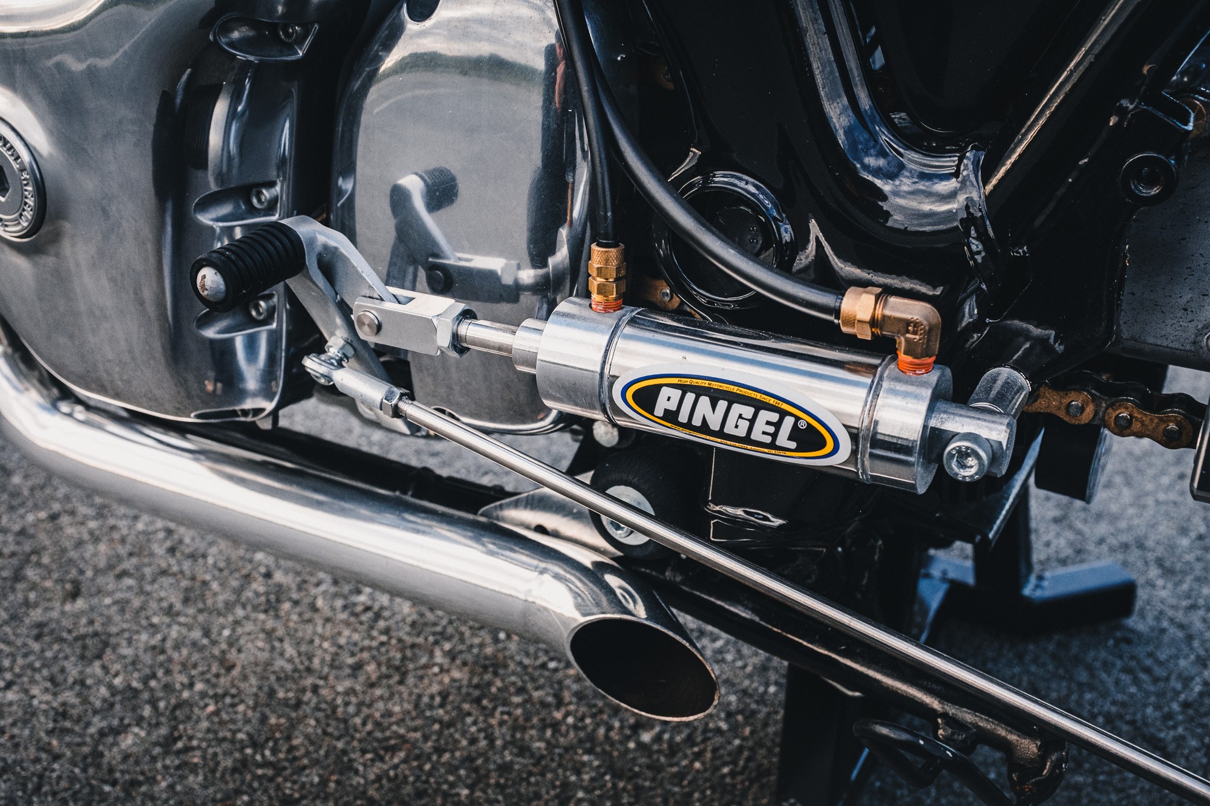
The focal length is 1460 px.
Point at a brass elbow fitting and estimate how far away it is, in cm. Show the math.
Position in the image: (894, 326)
Edge pixels: (844, 297), (936, 350)
Apparent size = sqrt((936 - 844)^2 + (350 - 297)^2) = 106 px
Physical size: about 3.2 cm
Distance = focal length * physical size / apparent size = 1460 * 3.2 / 106 = 44.1 cm
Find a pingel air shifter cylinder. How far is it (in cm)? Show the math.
Position in the image: (743, 390)
Edge pixels: (457, 332), (1009, 448)
Apparent size = sqrt((1009 - 457)^2 + (448 - 332)^2) = 564 px
Physical size: about 17.9 cm
Distance = focal length * physical size / apparent size = 1460 * 17.9 / 564 = 46.3 cm
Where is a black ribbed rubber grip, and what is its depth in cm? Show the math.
Position in the image: (251, 264)
Edge pixels: (193, 293), (301, 240)
Apparent size = sqrt((301 - 193)^2 + (293 - 240)^2) = 120 px
Physical size: about 4.2 cm
Distance = focal length * physical size / apparent size = 1460 * 4.2 / 120 = 51.1 cm
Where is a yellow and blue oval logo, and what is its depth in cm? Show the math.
Position in the image: (734, 413)
Edge pixels: (613, 384), (850, 444)
Apparent size = sqrt((850 - 613)^2 + (444 - 384)^2) = 244 px
Physical size: about 7.8 cm
Distance = focal length * physical size / apparent size = 1460 * 7.8 / 244 = 46.7 cm
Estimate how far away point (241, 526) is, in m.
0.613
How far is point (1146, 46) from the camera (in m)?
0.422
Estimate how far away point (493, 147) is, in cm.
51.8
